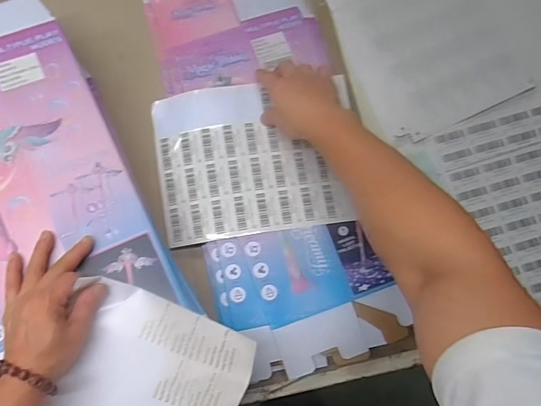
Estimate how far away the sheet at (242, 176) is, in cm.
55.2
